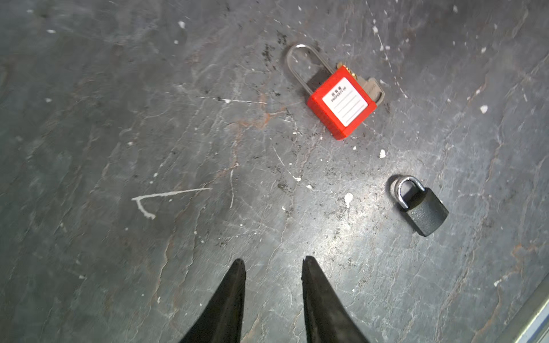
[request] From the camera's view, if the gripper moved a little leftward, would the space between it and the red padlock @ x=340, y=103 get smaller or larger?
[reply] larger
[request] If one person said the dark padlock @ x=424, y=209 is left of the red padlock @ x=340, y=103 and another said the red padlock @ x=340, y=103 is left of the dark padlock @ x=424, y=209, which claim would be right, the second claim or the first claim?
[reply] the second claim
